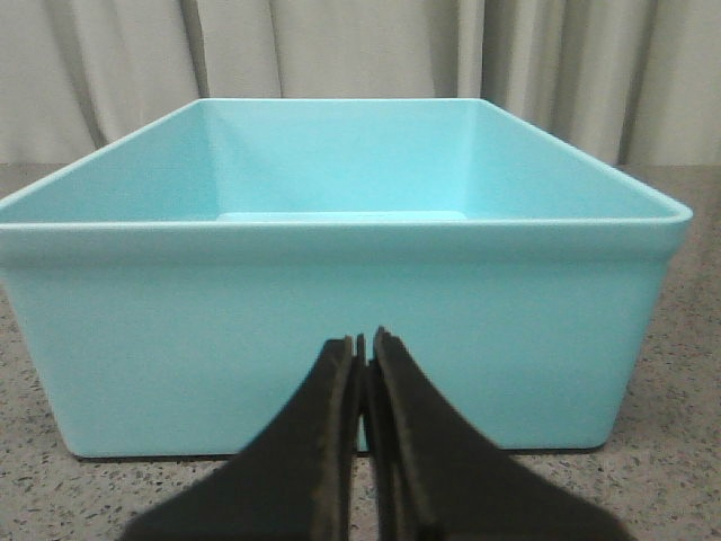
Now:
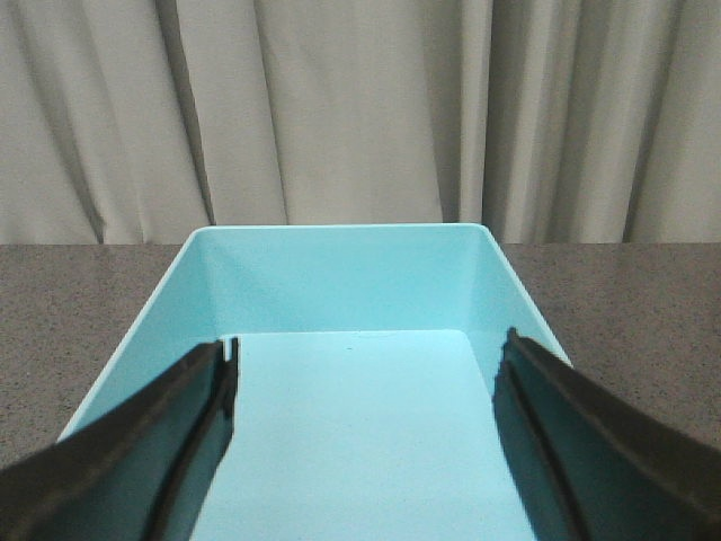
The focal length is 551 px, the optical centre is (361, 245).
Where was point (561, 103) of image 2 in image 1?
[556, 23]
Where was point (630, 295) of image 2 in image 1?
hidden
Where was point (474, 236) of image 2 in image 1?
[475, 110]
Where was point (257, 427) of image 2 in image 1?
hidden
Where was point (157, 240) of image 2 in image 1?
hidden
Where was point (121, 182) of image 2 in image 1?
[124, 98]
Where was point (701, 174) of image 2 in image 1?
[693, 92]
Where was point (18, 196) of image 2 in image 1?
[23, 113]
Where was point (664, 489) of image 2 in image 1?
on the gripper
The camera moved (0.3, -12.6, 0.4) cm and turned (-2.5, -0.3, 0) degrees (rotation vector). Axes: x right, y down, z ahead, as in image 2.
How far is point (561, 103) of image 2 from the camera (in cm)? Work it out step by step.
Same point in image 1: (556, 23)
Lens distortion: small
With the camera's turn undone = (556, 23) rotated by (2.5, 0.3, 0) degrees = (563, -6)
Disparity in y = -6 - 103 = -109 px
Pixels from centre = -6 - 245 = -251 px
Depth = (focal length * move down - pixels from centre * move ahead) / disparity = (551 * (-12.6) - (-251) * 0.4) / (-109) = (-6942.6 - (-100.4)) / (-109) = -6842.2 / (-109) = 62.8 cm
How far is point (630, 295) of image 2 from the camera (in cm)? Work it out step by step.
Same point in image 1: hidden, so can't triangulate
Estimated depth ~ 54.9 cm
